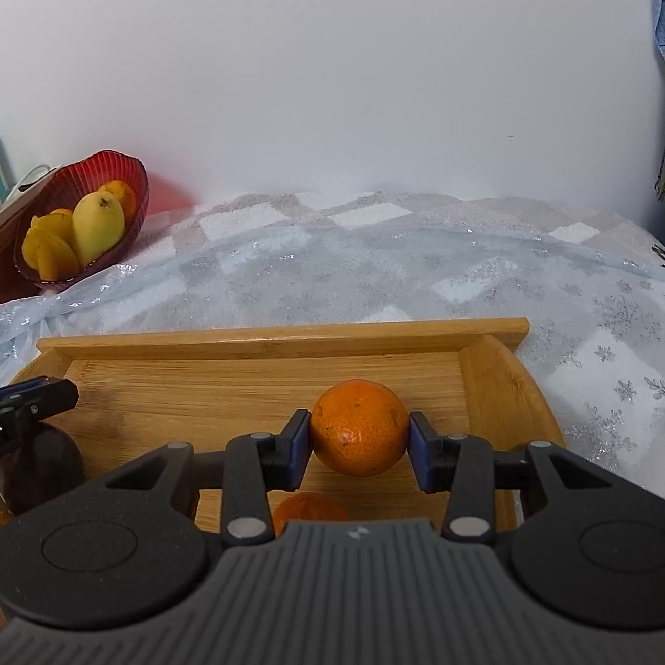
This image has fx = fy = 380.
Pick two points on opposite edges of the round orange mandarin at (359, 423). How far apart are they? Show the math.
True span ≈ 3.5 cm
Opposite edges: (356, 477), (363, 379)
Span in the image = √((363 − 356)² + (477 − 379)²) = 98 px
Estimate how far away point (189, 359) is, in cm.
23.9
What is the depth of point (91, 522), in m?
0.048
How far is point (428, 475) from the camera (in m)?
0.097
